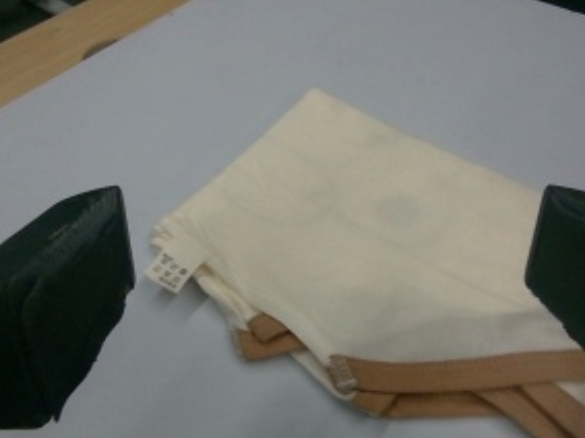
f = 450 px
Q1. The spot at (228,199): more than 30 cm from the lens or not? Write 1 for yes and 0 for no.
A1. 0

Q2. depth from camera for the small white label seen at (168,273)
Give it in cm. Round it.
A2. ~20 cm

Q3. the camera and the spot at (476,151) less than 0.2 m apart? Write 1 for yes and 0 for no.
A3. 0

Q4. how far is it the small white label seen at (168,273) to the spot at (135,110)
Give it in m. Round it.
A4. ~0.13 m

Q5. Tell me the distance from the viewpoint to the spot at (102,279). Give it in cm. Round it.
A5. ~8 cm

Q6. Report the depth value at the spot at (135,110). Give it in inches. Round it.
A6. ~11 in

